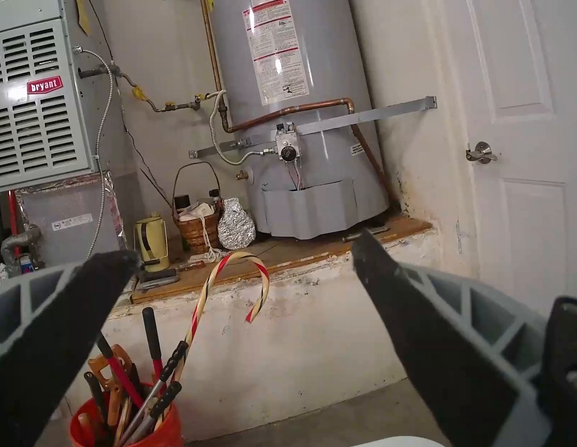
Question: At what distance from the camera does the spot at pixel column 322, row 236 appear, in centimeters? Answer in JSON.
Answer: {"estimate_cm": 144.8}

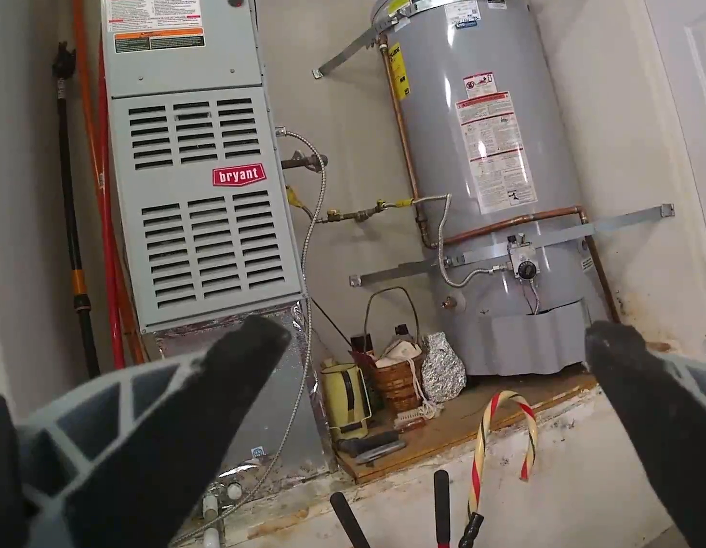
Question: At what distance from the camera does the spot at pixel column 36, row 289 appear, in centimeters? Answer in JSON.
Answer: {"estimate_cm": 117.2}

